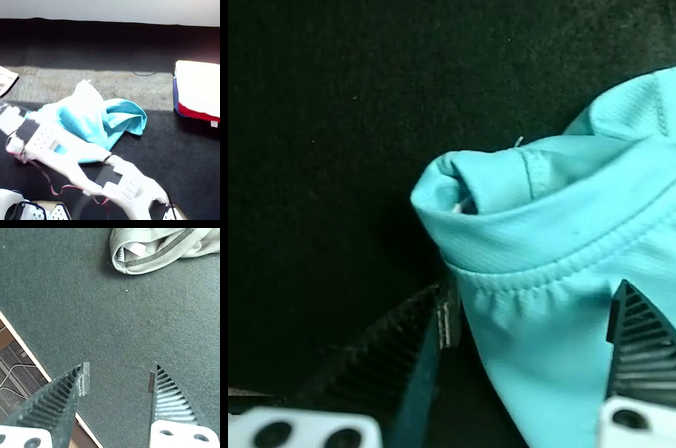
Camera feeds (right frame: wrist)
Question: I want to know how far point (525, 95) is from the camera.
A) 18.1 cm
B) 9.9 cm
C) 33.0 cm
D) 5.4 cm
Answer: A

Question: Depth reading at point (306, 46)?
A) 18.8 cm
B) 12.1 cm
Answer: A

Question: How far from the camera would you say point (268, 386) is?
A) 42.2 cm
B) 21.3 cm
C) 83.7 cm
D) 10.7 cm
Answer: B

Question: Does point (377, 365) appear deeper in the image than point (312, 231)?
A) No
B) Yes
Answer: A

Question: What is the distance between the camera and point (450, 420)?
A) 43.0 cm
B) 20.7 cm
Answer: B

